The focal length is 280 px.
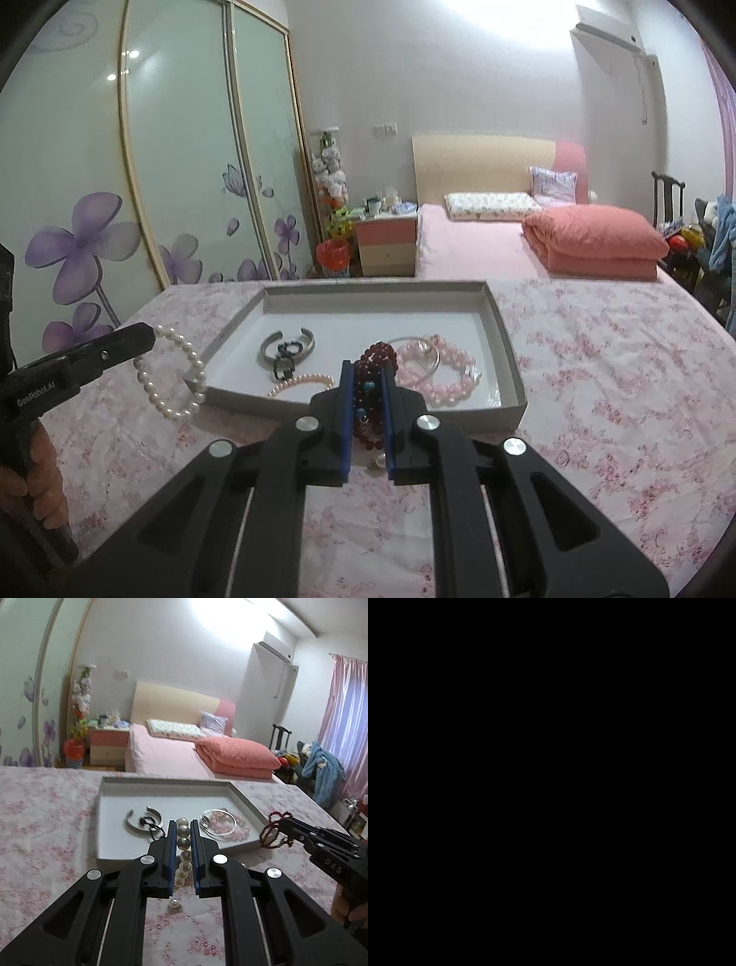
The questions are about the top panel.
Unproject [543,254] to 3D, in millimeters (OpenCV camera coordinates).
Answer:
(819, -210, 1111)

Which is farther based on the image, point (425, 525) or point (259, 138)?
point (259, 138)

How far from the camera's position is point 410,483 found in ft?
0.22

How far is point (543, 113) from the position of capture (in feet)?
5.10

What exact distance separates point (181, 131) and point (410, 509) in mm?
1463

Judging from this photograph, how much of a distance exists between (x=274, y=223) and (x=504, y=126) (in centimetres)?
187.8

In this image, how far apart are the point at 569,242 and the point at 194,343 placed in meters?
1.24

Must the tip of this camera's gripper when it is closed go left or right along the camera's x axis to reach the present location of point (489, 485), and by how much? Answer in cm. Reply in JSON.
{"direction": "right", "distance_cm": 3.5}

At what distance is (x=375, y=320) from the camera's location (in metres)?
0.36

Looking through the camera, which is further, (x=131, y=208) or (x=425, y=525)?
(x=131, y=208)

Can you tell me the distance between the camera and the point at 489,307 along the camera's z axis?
1.053 feet

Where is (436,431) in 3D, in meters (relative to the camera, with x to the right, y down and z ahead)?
(0.020, 0.038, 0.074)

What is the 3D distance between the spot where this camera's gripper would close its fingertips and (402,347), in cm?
16.8

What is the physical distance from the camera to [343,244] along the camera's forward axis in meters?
2.15

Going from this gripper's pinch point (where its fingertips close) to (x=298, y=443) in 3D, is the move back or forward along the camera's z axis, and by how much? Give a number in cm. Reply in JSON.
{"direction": "back", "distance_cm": 6.0}

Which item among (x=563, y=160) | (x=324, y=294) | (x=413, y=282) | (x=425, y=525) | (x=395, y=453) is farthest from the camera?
(x=563, y=160)

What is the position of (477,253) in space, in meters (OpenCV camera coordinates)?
(0.533, -0.222, 1.269)

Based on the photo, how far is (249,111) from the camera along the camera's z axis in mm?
1342

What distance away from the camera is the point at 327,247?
215.0 centimetres

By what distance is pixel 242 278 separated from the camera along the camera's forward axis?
4.828 feet

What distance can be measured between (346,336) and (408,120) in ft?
6.94

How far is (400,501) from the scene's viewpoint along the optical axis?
161 mm

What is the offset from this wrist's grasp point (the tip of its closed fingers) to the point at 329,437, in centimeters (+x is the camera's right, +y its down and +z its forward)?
(-1.2, 0.4, -5.4)

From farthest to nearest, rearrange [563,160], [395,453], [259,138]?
[563,160]
[259,138]
[395,453]

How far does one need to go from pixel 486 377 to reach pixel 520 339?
0.257ft

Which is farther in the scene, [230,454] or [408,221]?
[408,221]
